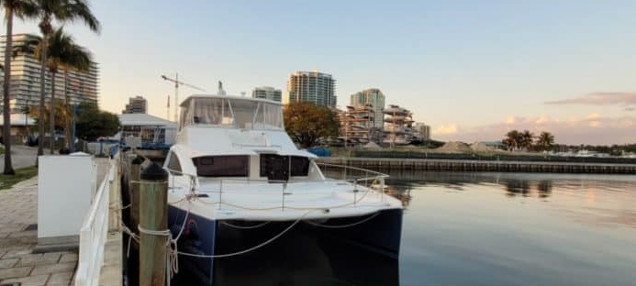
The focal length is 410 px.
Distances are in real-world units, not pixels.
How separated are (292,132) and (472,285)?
58728 millimetres

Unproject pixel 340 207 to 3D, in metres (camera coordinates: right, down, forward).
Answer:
(0.43, 1.28, 8.03)

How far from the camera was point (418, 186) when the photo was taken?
3125 centimetres

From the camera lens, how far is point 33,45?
28954 mm

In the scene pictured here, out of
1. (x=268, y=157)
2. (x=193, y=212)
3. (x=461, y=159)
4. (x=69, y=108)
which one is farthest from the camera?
(x=461, y=159)

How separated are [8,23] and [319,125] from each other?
165 feet

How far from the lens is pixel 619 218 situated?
18.5 m

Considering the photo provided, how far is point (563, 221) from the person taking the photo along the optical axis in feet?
56.1

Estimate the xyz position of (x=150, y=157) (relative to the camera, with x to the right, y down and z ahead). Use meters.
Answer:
(-13.96, 1.23, 33.90)

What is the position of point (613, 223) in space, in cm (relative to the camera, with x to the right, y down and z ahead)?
(1223, 335, 1715)

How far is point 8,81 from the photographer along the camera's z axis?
18.6 metres

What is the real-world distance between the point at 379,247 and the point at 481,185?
1072 inches

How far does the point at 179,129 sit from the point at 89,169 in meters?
8.29

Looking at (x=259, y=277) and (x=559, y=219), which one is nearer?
(x=259, y=277)

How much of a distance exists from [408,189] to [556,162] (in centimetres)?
4996

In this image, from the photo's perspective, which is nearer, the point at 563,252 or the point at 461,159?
the point at 563,252

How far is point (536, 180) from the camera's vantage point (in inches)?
1719

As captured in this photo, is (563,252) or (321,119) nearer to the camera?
(563,252)

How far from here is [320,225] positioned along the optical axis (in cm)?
947

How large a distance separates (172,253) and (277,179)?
4145mm

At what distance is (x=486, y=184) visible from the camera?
35159 mm

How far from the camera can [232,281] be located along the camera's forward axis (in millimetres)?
8232

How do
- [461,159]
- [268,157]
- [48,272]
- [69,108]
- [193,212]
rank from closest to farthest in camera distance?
[48,272]
[193,212]
[268,157]
[69,108]
[461,159]
